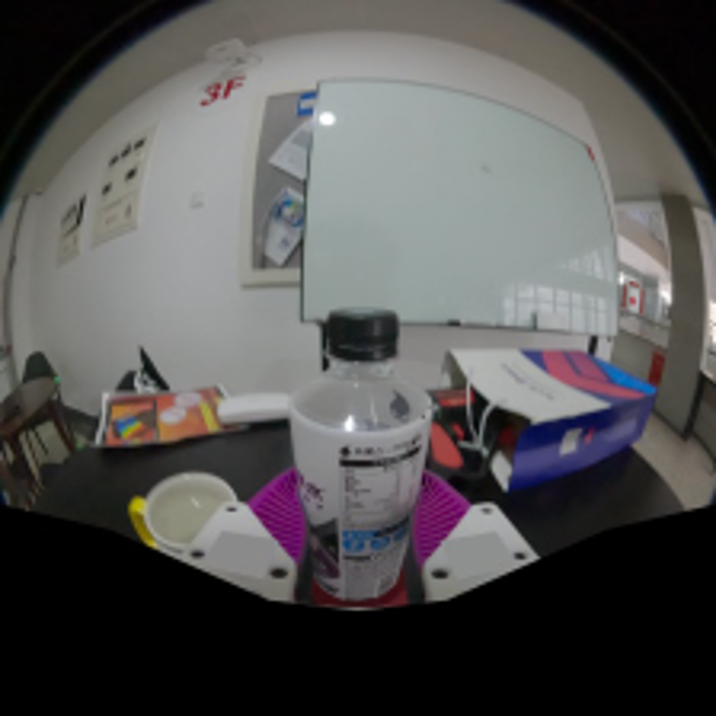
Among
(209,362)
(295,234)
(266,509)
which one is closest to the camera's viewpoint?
(266,509)

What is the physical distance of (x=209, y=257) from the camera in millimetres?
1106

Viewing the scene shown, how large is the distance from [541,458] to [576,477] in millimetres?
95

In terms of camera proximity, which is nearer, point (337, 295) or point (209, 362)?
point (337, 295)

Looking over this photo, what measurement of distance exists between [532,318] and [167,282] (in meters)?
1.568

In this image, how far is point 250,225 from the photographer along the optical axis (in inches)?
41.30

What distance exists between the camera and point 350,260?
0.711 metres

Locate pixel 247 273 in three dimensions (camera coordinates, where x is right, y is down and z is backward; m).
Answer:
(-0.480, -0.363, -1.110)

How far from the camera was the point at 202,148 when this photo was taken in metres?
0.923

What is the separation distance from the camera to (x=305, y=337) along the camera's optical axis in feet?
3.981

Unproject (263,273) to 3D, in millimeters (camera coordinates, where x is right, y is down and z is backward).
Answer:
(-405, -358, -1112)

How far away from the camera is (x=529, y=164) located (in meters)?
0.640

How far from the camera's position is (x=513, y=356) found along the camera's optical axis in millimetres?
518

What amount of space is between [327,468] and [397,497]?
0.032 metres

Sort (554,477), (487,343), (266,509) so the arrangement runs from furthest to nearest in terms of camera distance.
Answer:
(487,343)
(554,477)
(266,509)

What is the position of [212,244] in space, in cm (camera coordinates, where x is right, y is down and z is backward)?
(-67.3, -51.9, -108.8)

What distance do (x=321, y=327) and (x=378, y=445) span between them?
0.793 m

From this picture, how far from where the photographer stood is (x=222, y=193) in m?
1.016

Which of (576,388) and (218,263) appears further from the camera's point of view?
(218,263)

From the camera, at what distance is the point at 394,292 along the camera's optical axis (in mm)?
727

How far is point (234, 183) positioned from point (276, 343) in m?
0.792

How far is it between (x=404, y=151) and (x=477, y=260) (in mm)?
392
